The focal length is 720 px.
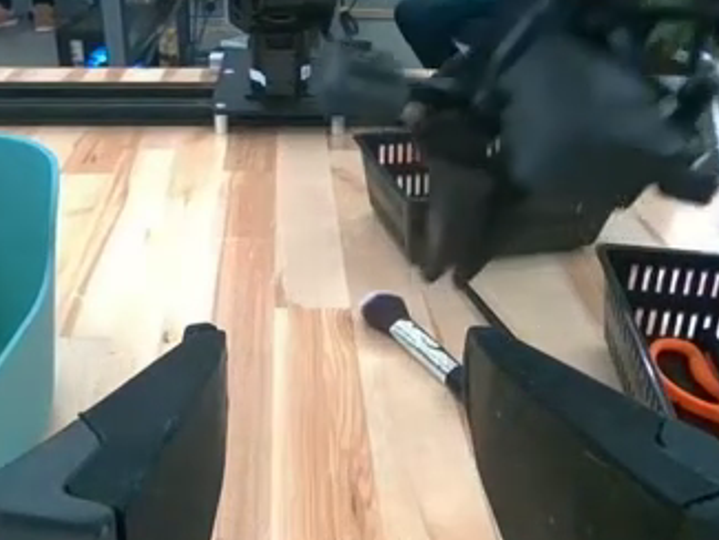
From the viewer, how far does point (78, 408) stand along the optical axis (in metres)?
0.33

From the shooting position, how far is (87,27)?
2508 millimetres

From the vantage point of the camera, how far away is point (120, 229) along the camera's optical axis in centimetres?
48.3

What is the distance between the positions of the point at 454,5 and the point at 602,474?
219.6 centimetres

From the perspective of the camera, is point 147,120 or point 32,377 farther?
point 147,120

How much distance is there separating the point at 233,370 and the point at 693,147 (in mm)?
230

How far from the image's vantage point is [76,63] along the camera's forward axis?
2.38 meters

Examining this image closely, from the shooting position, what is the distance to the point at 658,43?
0.855 feet

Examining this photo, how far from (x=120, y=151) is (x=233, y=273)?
0.23 meters

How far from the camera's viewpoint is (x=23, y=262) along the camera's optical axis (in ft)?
1.06

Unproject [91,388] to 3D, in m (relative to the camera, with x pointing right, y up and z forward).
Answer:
(-0.132, -0.058, 0.345)

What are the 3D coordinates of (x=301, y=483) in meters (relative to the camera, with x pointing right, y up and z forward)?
(-0.025, -0.089, 0.305)

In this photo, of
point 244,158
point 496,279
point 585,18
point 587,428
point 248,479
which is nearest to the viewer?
point 587,428

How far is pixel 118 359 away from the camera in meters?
0.36

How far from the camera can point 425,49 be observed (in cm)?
211.9

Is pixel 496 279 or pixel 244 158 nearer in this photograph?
pixel 496 279

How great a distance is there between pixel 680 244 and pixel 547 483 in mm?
466

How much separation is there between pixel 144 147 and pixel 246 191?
0.420 ft

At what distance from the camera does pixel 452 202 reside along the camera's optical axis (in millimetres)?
322

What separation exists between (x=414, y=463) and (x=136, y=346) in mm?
159

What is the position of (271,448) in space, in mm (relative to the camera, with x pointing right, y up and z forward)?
(-40, -79, 321)

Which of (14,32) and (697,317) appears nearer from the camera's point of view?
(697,317)

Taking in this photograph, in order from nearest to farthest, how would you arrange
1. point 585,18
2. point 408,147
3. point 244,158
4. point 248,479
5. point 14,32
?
point 585,18
point 248,479
point 408,147
point 244,158
point 14,32
